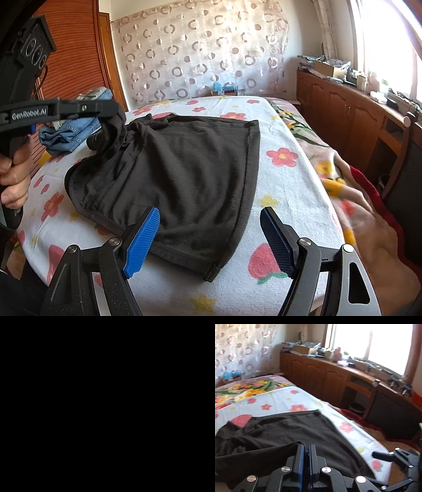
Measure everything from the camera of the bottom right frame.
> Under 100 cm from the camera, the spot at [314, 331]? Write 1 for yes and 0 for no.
0
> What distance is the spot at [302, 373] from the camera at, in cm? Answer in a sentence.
The z-distance from the camera to the spot at [302, 373] is 168.9 cm.
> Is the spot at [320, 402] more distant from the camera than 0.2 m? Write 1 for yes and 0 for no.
1
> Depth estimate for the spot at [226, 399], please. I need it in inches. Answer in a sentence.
From where the picture was taken, the spot at [226, 399] is about 29.2 in away.
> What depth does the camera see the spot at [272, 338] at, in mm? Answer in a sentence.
The estimated depth of the spot at [272, 338] from the camera is 1591 mm.
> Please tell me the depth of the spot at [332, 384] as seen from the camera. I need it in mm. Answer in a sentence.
The estimated depth of the spot at [332, 384] from the camera is 1413 mm.
